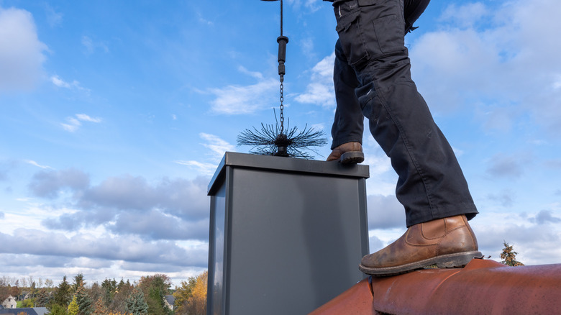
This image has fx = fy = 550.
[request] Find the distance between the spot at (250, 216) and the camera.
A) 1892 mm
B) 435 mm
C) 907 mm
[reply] A
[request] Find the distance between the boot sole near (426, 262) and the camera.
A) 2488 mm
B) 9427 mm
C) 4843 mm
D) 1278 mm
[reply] D
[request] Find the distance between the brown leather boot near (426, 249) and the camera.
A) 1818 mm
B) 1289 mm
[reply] B
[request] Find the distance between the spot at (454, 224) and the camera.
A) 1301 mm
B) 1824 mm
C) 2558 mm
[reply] A
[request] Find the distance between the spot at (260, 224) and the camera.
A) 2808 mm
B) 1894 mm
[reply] B
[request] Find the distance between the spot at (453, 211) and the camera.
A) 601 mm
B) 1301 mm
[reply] B
